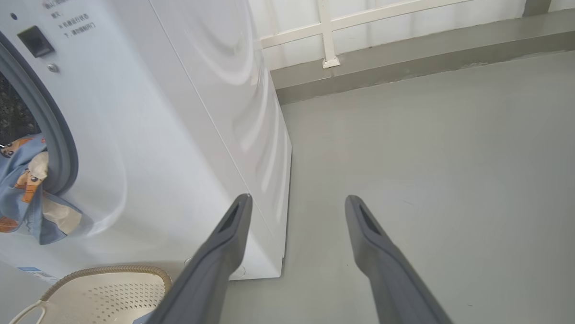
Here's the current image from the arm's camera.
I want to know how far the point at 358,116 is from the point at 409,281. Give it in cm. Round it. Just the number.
75
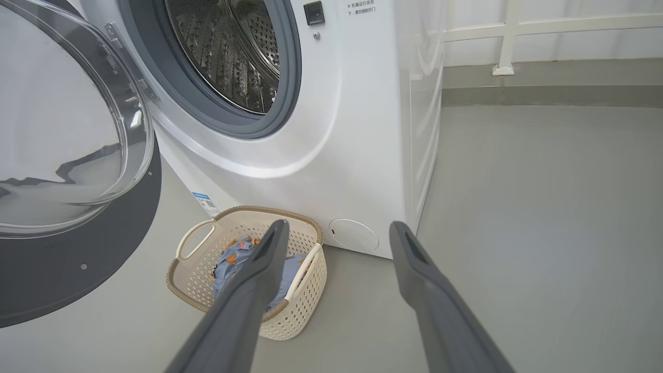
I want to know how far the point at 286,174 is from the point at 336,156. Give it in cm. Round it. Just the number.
12
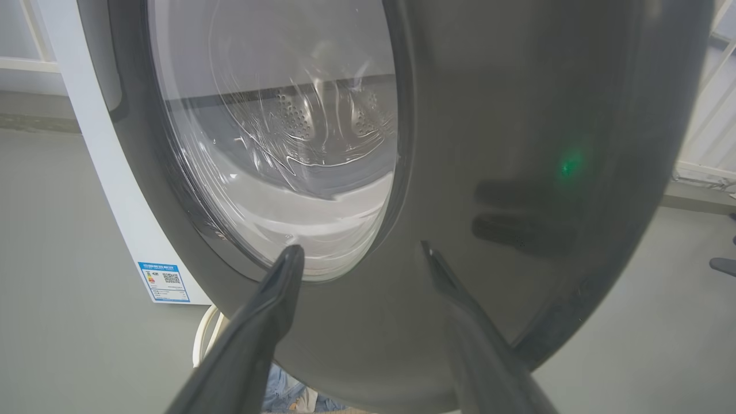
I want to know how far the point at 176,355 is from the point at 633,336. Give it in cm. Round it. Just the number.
100
